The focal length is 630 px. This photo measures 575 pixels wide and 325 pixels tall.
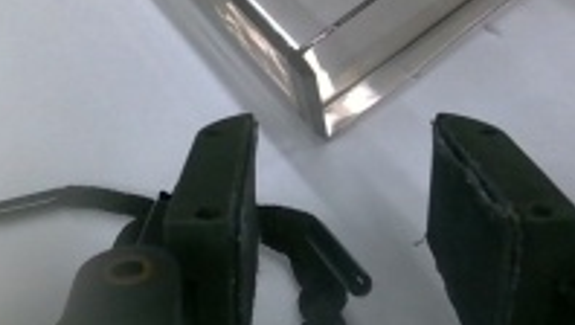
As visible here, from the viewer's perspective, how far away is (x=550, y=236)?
0.228 feet

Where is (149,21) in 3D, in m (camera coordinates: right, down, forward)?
(-0.035, -0.036, 0.159)

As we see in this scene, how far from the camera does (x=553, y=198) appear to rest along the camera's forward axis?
2.87 inches

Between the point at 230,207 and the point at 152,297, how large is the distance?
14 mm

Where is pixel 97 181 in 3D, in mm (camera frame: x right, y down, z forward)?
(-43, 4, 142)

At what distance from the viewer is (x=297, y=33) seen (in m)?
0.153

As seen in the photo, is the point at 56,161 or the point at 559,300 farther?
the point at 56,161

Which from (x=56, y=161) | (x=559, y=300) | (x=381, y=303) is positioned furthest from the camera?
(x=56, y=161)

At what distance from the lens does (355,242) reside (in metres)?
0.130

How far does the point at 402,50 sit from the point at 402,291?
0.057 metres

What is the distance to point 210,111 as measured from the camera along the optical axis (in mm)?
146

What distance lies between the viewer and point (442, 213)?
89 millimetres

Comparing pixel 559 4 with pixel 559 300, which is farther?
pixel 559 4

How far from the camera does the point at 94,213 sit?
13.9 cm

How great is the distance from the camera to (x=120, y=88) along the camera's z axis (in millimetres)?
152

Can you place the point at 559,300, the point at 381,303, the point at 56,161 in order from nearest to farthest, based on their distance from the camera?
the point at 559,300 < the point at 381,303 < the point at 56,161

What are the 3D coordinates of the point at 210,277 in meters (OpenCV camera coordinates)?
(-0.009, 0.013, 0.072)

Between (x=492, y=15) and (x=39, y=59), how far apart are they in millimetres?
112

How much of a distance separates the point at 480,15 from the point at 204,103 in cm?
6.9

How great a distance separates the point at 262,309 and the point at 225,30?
69mm

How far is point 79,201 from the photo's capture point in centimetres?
14.0

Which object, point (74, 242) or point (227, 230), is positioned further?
point (74, 242)

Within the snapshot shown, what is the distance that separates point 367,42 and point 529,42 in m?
0.038
